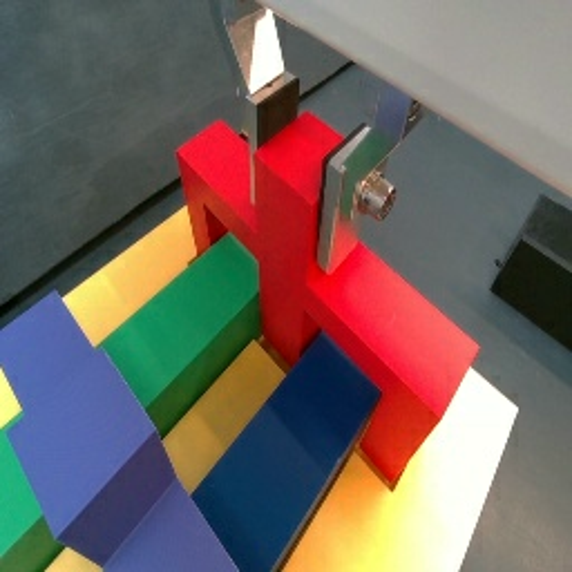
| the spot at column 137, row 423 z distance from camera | 101 mm |
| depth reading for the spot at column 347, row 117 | 437 mm |
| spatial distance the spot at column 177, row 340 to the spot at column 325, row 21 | 128 mm |
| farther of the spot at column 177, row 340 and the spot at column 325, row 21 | the spot at column 177, row 340 |
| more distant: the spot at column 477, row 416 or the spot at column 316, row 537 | the spot at column 477, row 416 |
